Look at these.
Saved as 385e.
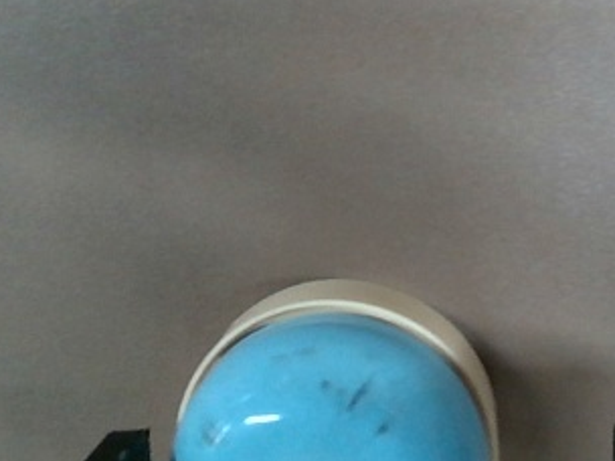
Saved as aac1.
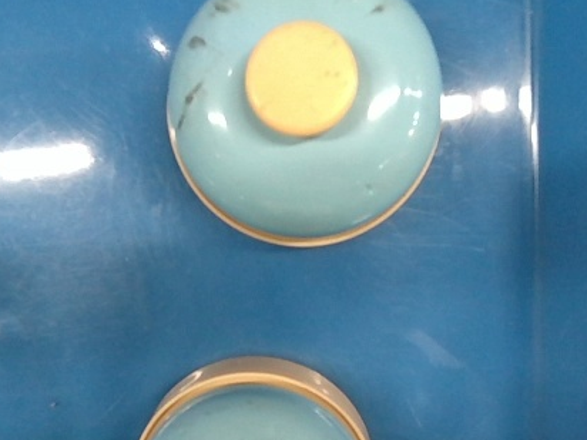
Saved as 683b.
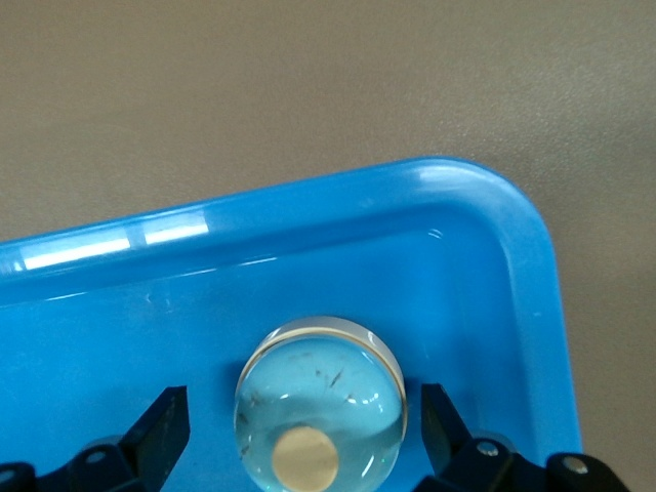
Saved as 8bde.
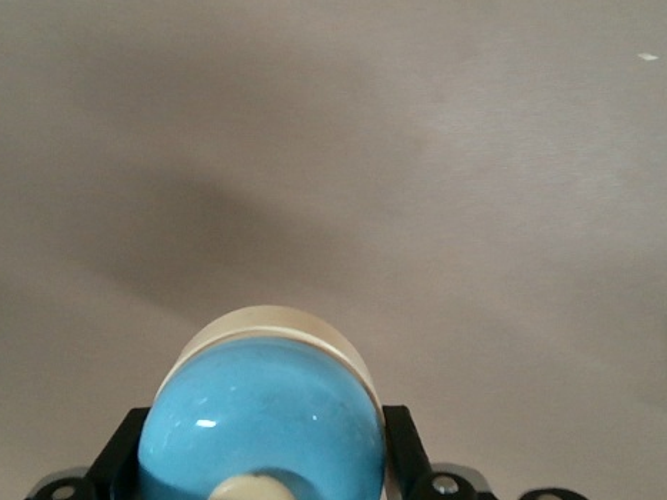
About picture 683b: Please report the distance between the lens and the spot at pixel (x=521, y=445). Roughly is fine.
Roughly 0.13 m.
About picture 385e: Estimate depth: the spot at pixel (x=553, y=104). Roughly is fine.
Roughly 0.15 m from the viewpoint.
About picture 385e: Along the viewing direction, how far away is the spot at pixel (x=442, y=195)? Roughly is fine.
Roughly 0.15 m from the viewpoint.
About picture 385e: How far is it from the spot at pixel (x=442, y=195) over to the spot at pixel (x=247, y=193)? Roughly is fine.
Best guess: 0.04 m.
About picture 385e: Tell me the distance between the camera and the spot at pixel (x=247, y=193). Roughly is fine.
It's about 0.16 m away.
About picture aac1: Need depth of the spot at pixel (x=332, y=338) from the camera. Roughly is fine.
The spot at pixel (x=332, y=338) sits about 0.14 m away.
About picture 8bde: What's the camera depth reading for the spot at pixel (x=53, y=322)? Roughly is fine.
That's 0.28 m.
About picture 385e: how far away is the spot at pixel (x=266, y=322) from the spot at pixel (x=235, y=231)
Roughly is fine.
0.02 m or so.
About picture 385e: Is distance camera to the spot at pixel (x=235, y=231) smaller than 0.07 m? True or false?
false
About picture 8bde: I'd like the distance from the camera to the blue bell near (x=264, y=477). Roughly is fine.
Its depth is about 0.11 m.
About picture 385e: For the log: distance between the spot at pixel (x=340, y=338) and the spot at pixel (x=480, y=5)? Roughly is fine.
Best guess: 0.07 m.
